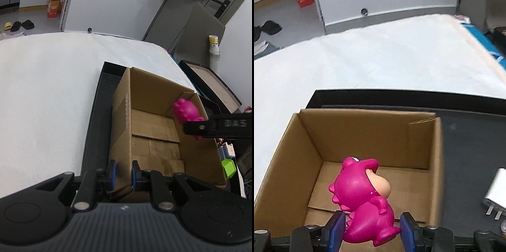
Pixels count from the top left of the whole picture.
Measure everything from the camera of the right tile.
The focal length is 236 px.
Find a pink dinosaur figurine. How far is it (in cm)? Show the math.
Pixel: (363, 204)
Opposite edges: (340, 209), (384, 194)
Size in the image = sqrt((384 - 340)**2 + (209 - 194)**2) = 46 px
True size ~ 2.9 cm
Depth = focal length * true size / size in the image = 236 * 2.9 / 46 = 14.9 cm
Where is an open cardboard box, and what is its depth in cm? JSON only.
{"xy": [291, 173], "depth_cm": 23.9}
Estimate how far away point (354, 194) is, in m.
0.139
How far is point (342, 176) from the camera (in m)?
0.148
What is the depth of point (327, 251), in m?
0.092
